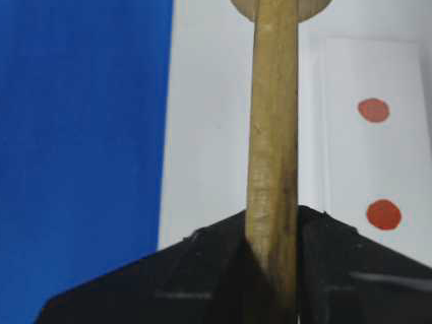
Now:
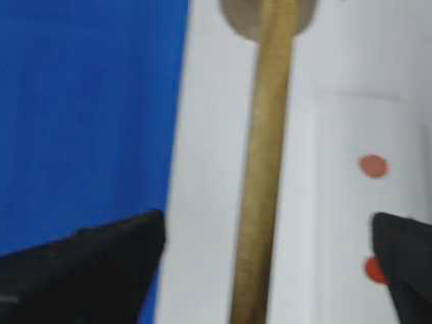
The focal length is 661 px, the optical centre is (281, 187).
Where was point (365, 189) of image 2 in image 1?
[366, 132]
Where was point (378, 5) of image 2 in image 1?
out of view
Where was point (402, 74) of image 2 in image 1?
[403, 16]
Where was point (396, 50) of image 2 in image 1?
out of view
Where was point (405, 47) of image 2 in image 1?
out of view
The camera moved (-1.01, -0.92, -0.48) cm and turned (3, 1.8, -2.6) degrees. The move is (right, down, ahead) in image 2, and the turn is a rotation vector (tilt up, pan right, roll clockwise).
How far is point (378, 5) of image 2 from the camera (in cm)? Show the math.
In image 1: out of view, so can't triangulate
Estimated depth ~ 44.8 cm
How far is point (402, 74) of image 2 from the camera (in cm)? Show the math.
In image 1: (403, 16)
Lens distortion: small
With the camera's turn undone = (403, 16) rotated by (-3, -1.8, 2.6) degrees = (387, 58)
Disparity in y = 58 - 74 = -16 px
Pixels from centre = 58 - 187 = -129 px
Depth = (focal length * move down - pixels from centre * move ahead) / disparity = (661 * (-0.92) - (-129) * (-0.48)) / (-16) = (-608.12 - 61.92) / (-16) = -670.04 / (-16) = 41.9 cm
